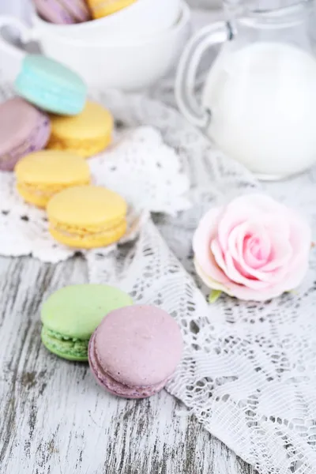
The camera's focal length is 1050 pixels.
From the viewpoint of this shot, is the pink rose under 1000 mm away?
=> Yes.
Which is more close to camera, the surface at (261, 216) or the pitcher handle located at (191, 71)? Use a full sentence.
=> Of the pitcher handle located at (191, 71) and the surface at (261, 216), the one nearer the lens is the surface at (261, 216).
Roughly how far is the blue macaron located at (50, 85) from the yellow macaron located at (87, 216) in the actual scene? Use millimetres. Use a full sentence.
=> The distance from the blue macaron located at (50, 85) to the yellow macaron located at (87, 216) is 110 mm.
